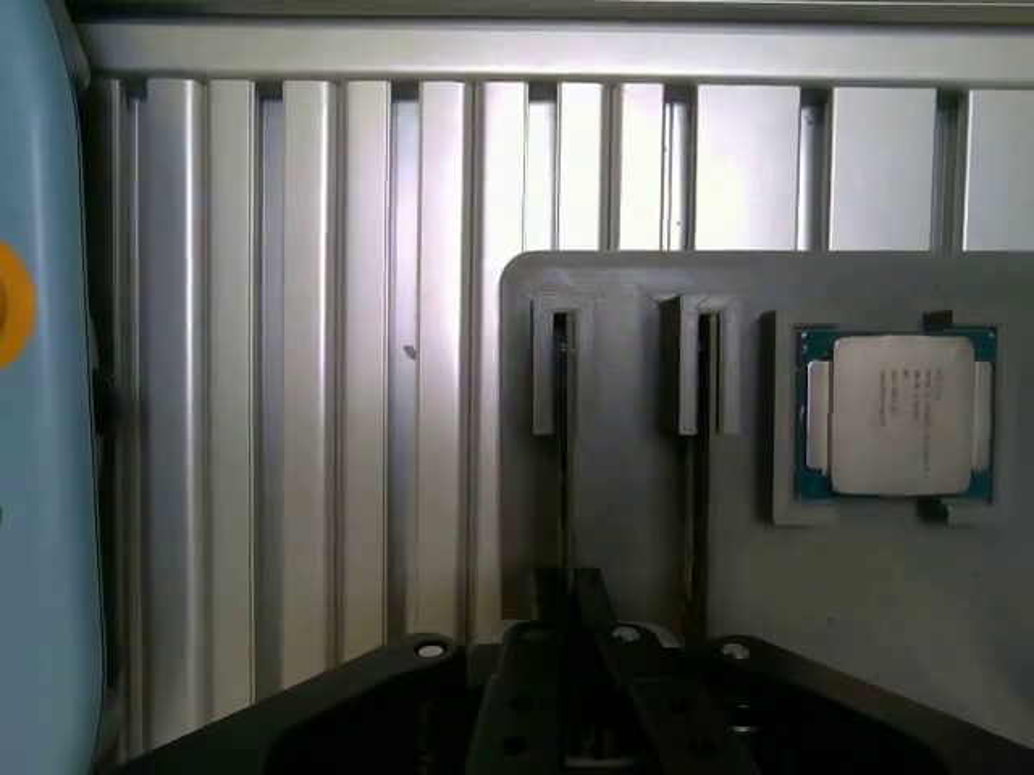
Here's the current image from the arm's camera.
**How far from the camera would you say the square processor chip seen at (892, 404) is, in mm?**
I'd estimate 164 millimeters.

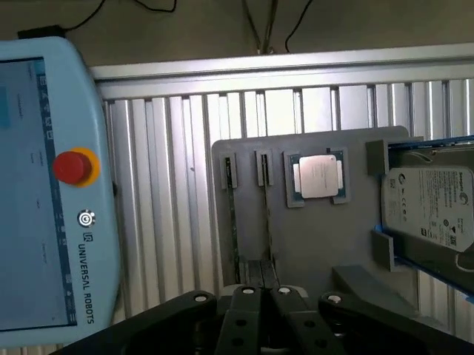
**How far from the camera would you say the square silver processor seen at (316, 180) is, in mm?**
I'd estimate 295 millimeters.

